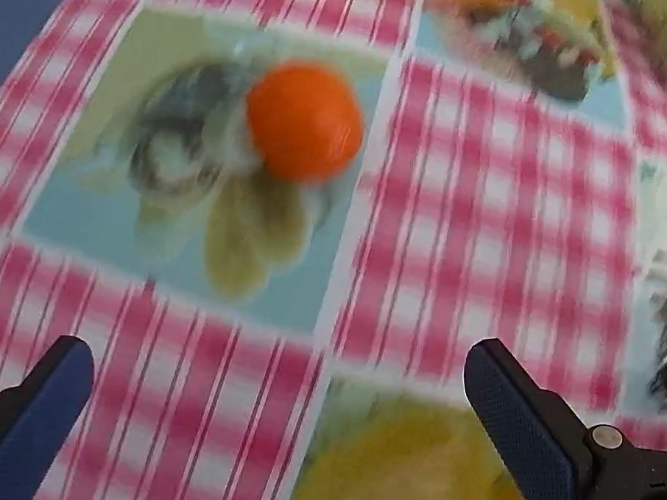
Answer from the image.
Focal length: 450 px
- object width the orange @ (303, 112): 1.4 in
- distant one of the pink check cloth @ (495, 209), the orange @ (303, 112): the pink check cloth
